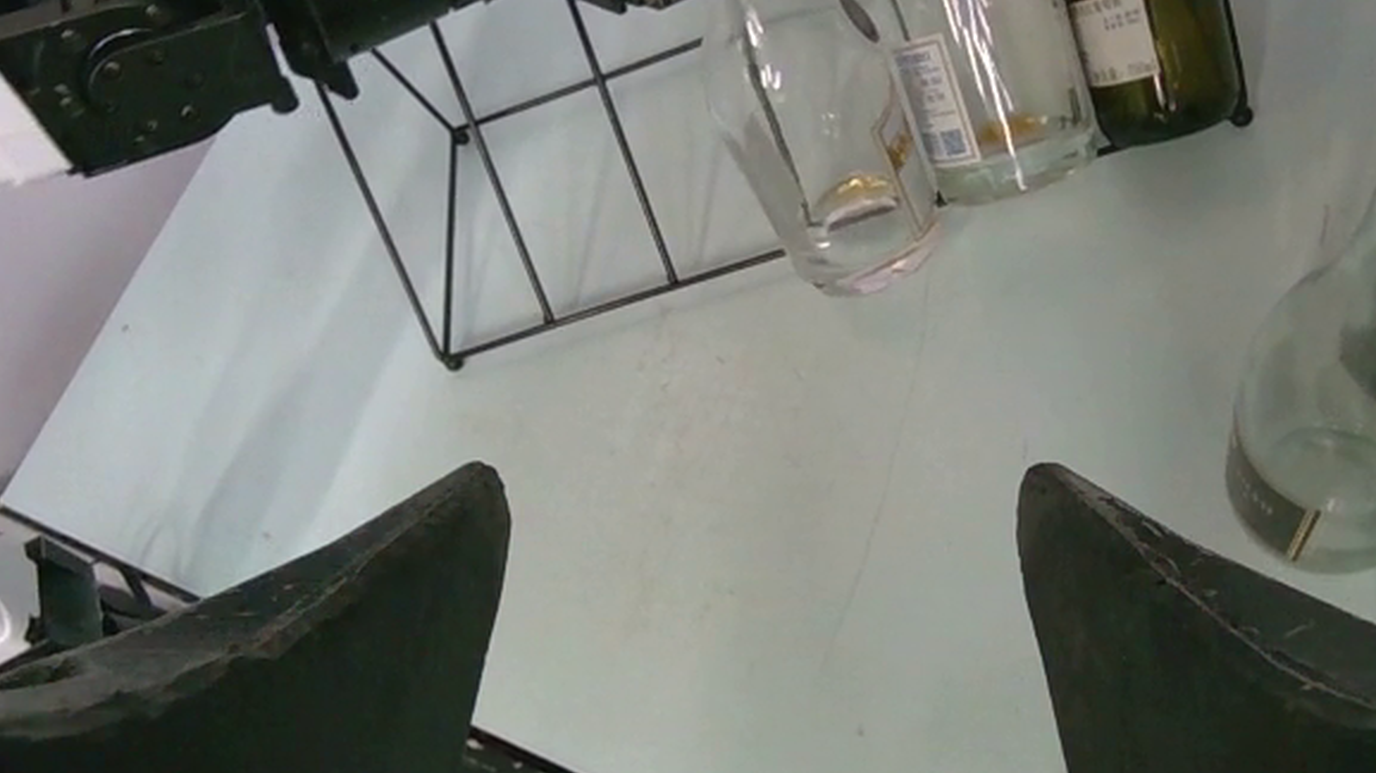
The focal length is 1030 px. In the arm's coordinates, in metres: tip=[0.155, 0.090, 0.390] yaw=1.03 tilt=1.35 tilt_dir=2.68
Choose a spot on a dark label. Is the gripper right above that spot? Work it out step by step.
Dark label: pixel (1269, 511)
Going straight down, the gripper lands at: (1051, 727)
Error right in the image ≈ 0.103 m
Error up in the image ≈ 0.073 m
Image right, in the arm's axes = (cos(yaw), sin(yaw)) = (cos(1.03), sin(1.03)) = (0.515, 0.857)
Image up, in the arm's axes = (-sin(yaw), cos(yaw)) = (-0.857, 0.515)
Move = error right * image right + error up * image up = 0.103 * (0.515, 0.857) + 0.073 * (-0.857, 0.515) = (-0.010, 0.126) m
New position = tip + move = (0.155, 0.090) + (-0.010, 0.126) = (0.145, 0.216) m
Length of the move = sqrt((-0.010)^2 + 0.126^2) = 0.126 m
Lined up (within 0.02 m)? 0.126 >= 0.02, so no
